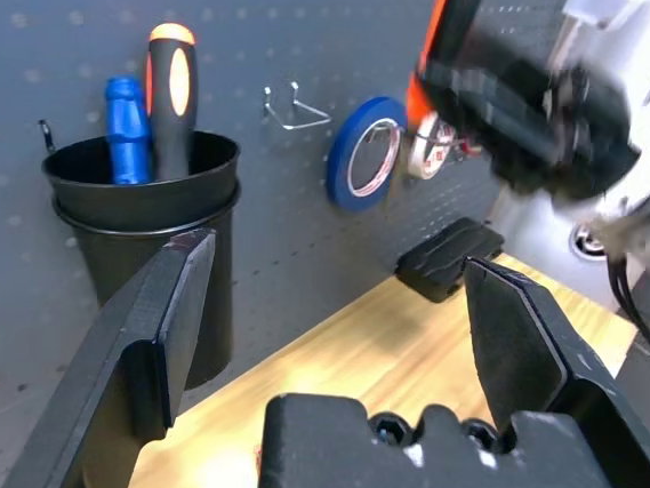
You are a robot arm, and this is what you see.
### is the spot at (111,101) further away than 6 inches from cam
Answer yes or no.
Yes

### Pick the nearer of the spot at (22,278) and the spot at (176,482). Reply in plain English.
Looking at the spot at (22,278) and the spot at (176,482), the camera sits closer to the spot at (22,278).

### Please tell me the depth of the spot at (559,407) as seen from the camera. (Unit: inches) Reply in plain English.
The camera sees the spot at (559,407) at a depth of 3.2 inches.

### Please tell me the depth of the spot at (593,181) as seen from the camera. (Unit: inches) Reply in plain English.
Looking through the camera, the spot at (593,181) is about 10.0 inches away.

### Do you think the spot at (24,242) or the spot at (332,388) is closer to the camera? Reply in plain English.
Looking at the spot at (24,242) and the spot at (332,388), what sits nearer the lens is the spot at (24,242).

